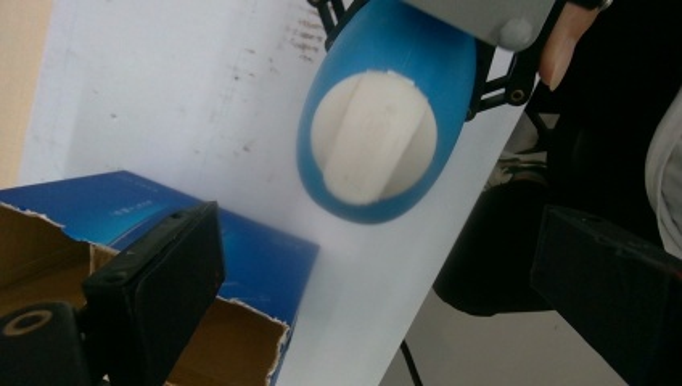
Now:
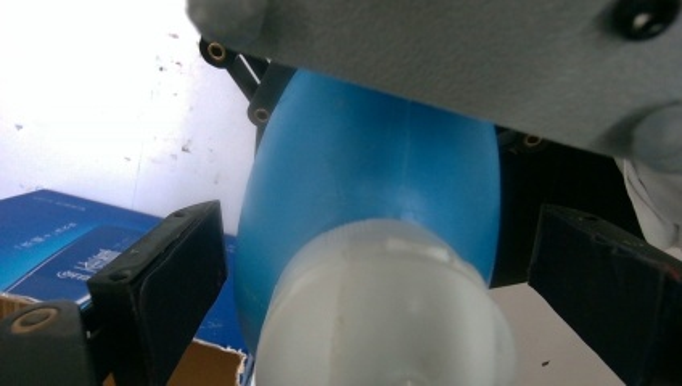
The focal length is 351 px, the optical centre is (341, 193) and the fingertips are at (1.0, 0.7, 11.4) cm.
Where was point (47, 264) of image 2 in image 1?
[133, 231]
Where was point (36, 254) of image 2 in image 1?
[124, 222]
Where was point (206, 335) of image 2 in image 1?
[258, 305]
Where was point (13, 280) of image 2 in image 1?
[111, 239]
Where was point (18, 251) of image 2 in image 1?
[111, 217]
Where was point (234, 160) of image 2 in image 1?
[286, 161]
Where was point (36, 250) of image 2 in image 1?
[124, 218]
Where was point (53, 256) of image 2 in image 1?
[137, 225]
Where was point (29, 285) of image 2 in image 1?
[122, 244]
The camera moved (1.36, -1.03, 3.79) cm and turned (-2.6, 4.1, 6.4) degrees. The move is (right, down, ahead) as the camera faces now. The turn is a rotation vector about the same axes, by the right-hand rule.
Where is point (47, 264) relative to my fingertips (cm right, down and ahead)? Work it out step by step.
Same point in image 1: (133, 231)
Lens distortion: small
Without the rotation = (133, 231) rotated by (2.6, -4.1, -6.4) degrees = (104, 242)
Shift in x = 104 − 47 = 57 px
Pixels from centre = 104 − 341 = -237 px
Depth = (focal length × move right − pixels from centre × move ahead) ÷ shift = (351 × 1.36 − (-237) × 3.79) ÷ 57 = (477.36 − (-898.23)) ÷ 57 = 1375.59 ÷ 57 = 24.1 cm
Right of the camera ≈ -20.4 cm
Down from the camera ≈ 5.0 cm
From the fingertips = (right, down, depth) − fingertips = (-20.4, 5.0, 24.1) − (1.0, 0.7, 11.4) = (-21.4, 4.3, 12.7) cm
Between the fingers? no
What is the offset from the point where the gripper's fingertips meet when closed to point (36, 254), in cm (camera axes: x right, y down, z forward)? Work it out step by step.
Same point in image 1: (124, 222)
Lens distortion: small
Without the rotation = (124, 222) rotated by (2.6, -4.1, -6.4) degrees = (93, 234)
Shift in x = 93 − 36 = 57 px
Pixels from centre = 93 − 341 = -248 px
Depth = (focal length × move right − pixels from centre × move ahead) ÷ shift = (351 × 1.36 − (-248) × 3.79) ÷ 57 = (477.36 − (-939.92)) ÷ 57 = 1417.28 ÷ 57 = 24.9 cm
Right of the camera ≈ -21.9 cm
Down from the camera ≈ 4.4 cm
From the fingertips = (right, down, depth) − fingertips = (-21.9, 4.4, 24.9) − (1.0, 0.7, 11.4) = (-22.9, 3.7, 13.5) cm
Between the fingers? no
